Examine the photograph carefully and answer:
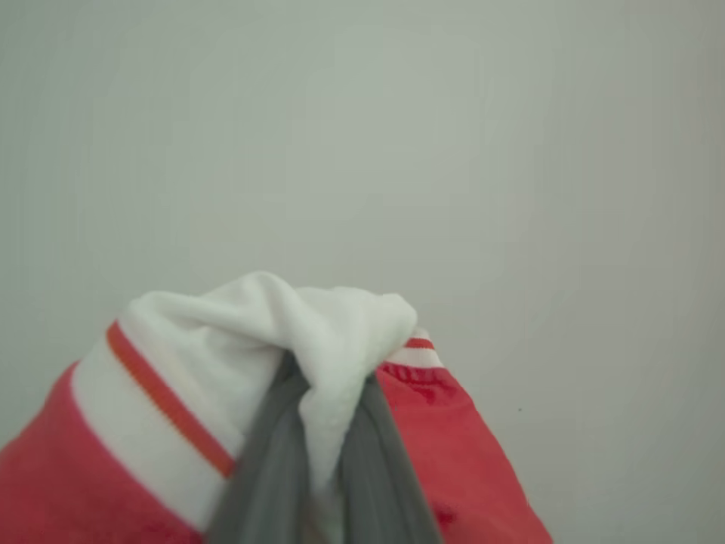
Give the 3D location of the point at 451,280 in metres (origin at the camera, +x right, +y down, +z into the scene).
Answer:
(0.136, 0.014, 0.591)

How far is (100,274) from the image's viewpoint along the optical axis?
43.9cm

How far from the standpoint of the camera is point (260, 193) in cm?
49.3

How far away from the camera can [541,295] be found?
2.098ft

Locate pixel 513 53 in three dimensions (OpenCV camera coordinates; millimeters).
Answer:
(227, -331, 573)

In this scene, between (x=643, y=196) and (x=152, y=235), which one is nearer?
(x=152, y=235)

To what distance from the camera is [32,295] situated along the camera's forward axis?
1.358 ft

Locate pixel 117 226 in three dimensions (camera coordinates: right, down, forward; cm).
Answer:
(-30.8, -5.7, 44.0)

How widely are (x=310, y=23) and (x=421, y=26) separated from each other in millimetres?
161

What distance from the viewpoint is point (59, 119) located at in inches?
15.99

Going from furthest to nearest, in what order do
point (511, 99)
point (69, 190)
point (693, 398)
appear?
point (693, 398), point (511, 99), point (69, 190)

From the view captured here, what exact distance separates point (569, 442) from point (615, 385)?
0.441 feet

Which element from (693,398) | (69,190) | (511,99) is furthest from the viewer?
(693,398)

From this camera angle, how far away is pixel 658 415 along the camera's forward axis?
2.441 ft

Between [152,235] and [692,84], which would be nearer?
[152,235]

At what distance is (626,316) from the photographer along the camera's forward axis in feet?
2.277

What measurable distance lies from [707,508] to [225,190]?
116.9cm

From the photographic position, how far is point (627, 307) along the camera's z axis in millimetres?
692

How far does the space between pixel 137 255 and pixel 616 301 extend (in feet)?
2.546

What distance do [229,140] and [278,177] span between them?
0.256 feet

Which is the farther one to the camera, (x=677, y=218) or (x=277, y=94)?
(x=677, y=218)

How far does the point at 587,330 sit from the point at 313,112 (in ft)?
1.920

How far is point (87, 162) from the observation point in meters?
0.422
